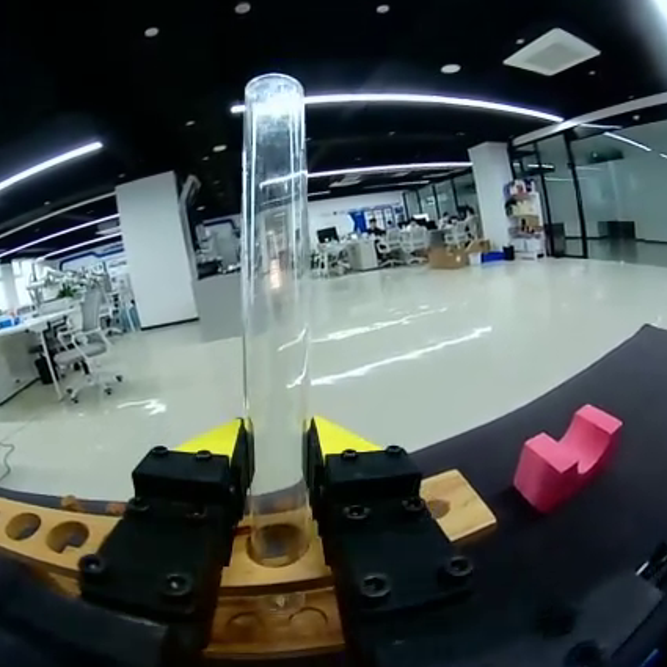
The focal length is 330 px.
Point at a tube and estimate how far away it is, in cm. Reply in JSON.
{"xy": [273, 174], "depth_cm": 9.3}
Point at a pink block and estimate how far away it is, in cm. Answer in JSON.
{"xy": [535, 476], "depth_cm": 14.1}
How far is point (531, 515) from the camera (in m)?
0.13
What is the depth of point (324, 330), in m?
3.34
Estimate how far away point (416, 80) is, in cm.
301.5
